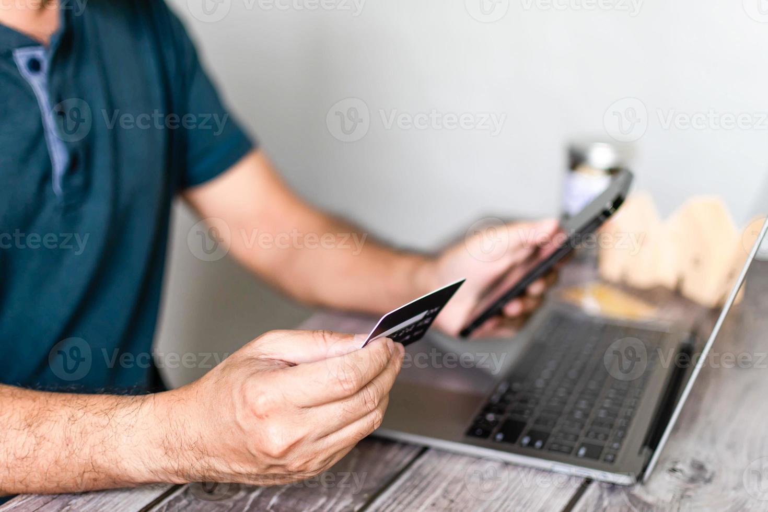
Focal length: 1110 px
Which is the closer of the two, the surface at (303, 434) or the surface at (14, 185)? the surface at (303, 434)
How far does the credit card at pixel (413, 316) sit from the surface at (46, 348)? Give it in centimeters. 29.6 cm
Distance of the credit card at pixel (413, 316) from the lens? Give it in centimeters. 56.5 cm
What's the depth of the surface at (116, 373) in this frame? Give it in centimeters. 79.7 cm
